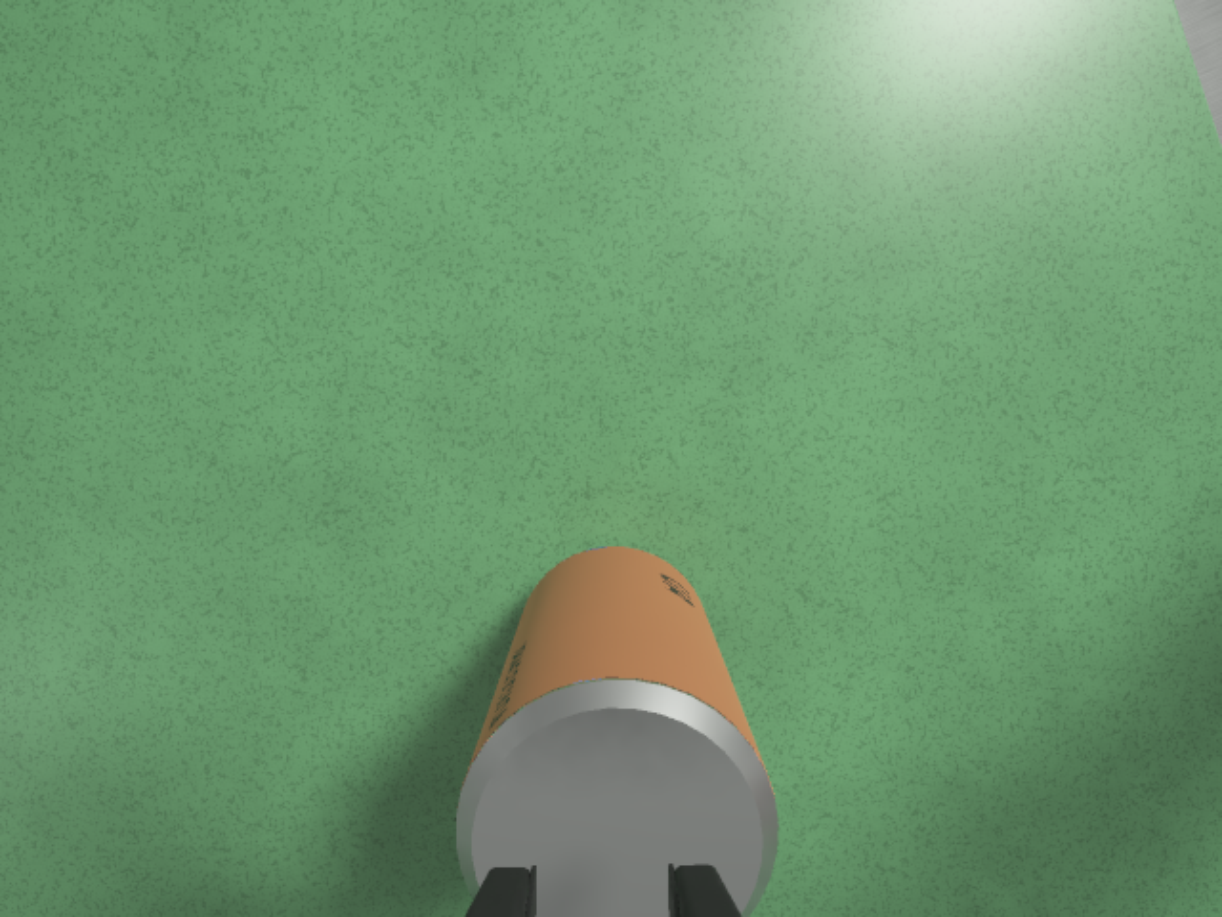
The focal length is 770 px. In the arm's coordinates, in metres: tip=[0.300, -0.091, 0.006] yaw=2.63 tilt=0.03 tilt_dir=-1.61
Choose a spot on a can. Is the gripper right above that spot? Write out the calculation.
Can: at (615, 747)
Going straight down, the gripper lands at: (603, 776)
Gap right in the picture ≈ 0.002 m
Gap up in the picture ≈ 0.007 m
Picture right, in the arm's axes = (cos(yaw), sin(yaw)) = (cos(2.63), sin(2.63)) = (-0.872, 0.490)
Picture up, in the arm's axes = (-sin(yaw), cos(yaw)) = (-0.490, -0.872)
Move = gap right · picture right + gap up · picture up = 0.002 · (-0.872, 0.490) + 0.007 · (-0.490, -0.872) = (-0.005, -0.005) m
New position = tip + move = (0.300, -0.091) + (-0.005, -0.005) = (0.295, -0.096) m
Distance to move = √((-0.005)² + (-0.005)²) = 0.007 m
Lined up (within 0.02 m)? 0.007 < 0.02, so yes
